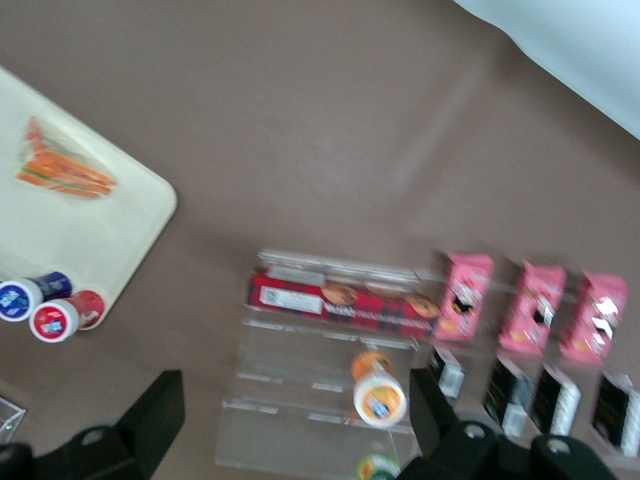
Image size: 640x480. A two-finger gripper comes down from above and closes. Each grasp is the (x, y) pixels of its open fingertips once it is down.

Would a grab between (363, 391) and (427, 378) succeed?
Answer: No

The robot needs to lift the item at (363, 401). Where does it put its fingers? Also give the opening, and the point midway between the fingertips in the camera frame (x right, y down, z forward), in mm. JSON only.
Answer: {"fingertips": [[345, 397], [408, 383]], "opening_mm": 76, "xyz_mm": [62, 176, 451]}

